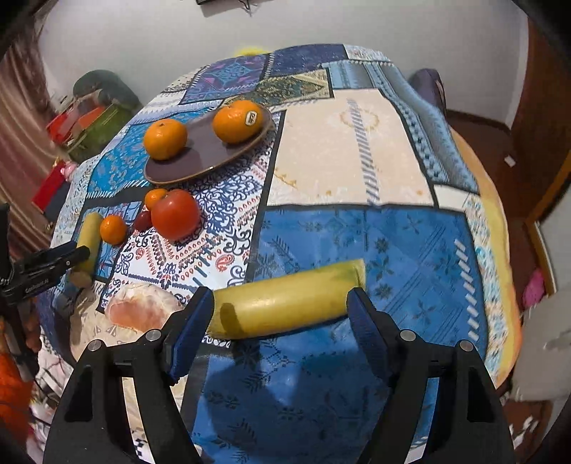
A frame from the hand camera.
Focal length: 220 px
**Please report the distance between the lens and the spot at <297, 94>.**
35.8 centimeters

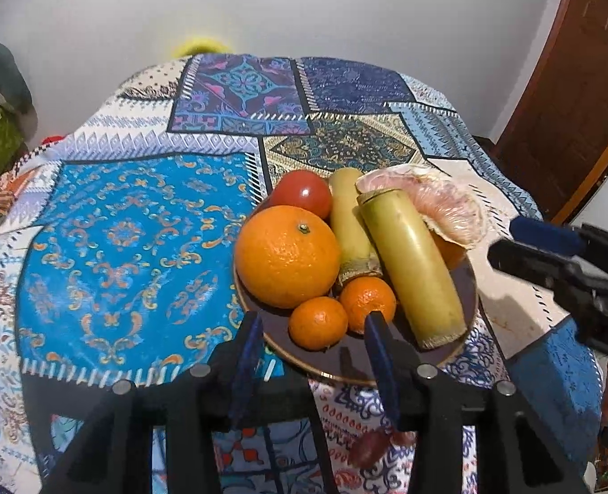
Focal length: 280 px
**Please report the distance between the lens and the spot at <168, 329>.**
16.1 centimeters

